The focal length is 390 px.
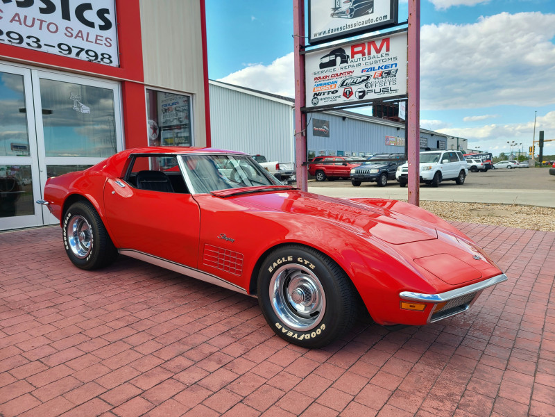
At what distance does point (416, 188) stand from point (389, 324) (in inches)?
157

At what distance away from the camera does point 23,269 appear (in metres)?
4.19

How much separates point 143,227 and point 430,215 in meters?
2.58

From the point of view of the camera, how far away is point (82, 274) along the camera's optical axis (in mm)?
4062

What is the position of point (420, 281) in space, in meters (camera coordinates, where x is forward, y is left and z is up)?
(2.17, -0.80, -0.41)

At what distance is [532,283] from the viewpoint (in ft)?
12.9

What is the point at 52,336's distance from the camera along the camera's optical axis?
2.66 meters

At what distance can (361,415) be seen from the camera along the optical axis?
192 centimetres

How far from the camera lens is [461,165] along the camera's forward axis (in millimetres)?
18250

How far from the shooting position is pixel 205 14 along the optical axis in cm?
880

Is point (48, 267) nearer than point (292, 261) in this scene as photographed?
No

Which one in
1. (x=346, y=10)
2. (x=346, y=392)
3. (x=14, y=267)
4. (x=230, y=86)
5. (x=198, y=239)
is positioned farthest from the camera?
(x=230, y=86)

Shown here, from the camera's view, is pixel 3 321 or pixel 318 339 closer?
pixel 318 339

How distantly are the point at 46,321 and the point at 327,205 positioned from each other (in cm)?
230

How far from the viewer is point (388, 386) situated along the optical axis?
7.13 feet

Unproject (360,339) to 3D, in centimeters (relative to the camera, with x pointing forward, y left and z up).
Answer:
(274, -58, -92)

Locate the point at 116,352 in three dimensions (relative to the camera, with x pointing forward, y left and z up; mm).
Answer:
(2473, 1027, -916)

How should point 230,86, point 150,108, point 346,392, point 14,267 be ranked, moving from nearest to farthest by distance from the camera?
point 346,392 < point 14,267 < point 150,108 < point 230,86

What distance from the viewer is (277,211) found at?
274 cm

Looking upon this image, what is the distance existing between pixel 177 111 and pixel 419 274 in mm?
7576

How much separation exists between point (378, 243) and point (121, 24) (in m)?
7.06

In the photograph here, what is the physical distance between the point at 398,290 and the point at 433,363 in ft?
2.11

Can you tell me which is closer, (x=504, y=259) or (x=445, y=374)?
(x=445, y=374)
